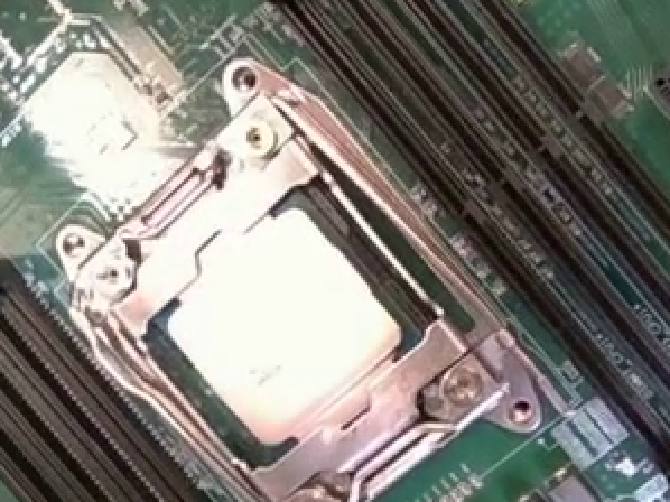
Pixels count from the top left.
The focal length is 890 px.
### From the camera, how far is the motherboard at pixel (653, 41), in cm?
17.7

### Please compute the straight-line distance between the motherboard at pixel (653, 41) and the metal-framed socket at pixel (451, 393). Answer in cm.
8.3

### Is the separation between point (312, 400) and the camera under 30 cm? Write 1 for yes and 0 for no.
1

